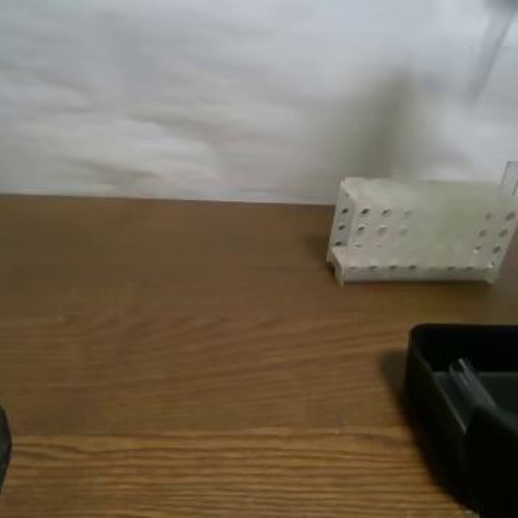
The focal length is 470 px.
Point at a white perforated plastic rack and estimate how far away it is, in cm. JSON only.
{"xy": [423, 230], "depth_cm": 46.3}
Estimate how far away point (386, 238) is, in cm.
46.2
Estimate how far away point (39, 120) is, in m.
0.569
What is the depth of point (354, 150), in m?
0.618
